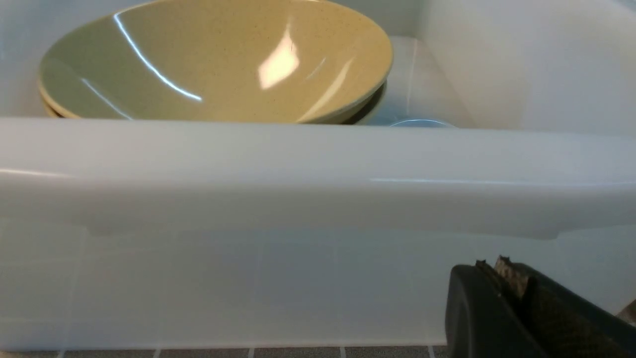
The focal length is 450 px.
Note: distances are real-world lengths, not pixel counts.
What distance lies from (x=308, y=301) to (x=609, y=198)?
13.4 cm

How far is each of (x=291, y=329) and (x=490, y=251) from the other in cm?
12.0

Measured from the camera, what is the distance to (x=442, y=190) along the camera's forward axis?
14.8 cm

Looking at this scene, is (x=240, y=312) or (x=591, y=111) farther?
(x=591, y=111)

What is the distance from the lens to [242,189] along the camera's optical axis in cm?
14.0

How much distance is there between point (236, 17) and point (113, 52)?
0.390ft

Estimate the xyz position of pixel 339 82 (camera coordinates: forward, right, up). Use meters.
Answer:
(0.380, 0.016, 0.086)

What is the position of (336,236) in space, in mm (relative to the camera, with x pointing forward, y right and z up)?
(168, 6, -19)

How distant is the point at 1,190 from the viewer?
134 mm

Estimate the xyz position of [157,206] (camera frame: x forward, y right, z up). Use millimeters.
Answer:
(145, -53, -7)

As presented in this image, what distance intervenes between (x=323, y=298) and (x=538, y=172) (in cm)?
11.5

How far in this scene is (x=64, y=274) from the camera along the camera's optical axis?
0.593 ft

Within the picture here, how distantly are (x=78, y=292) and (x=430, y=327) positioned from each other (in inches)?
7.20

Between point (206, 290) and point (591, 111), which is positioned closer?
point (206, 290)

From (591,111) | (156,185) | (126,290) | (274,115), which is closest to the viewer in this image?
(156,185)

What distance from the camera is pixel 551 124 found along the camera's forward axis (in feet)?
1.154

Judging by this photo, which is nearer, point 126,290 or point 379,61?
point 126,290

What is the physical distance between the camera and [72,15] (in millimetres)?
329

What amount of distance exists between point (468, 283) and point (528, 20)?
0.361 metres

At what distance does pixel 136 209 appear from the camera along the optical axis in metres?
0.146

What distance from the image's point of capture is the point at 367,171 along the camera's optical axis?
0.473 feet

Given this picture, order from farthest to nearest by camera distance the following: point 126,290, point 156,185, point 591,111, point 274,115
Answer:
point 274,115, point 591,111, point 126,290, point 156,185

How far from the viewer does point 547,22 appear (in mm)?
363
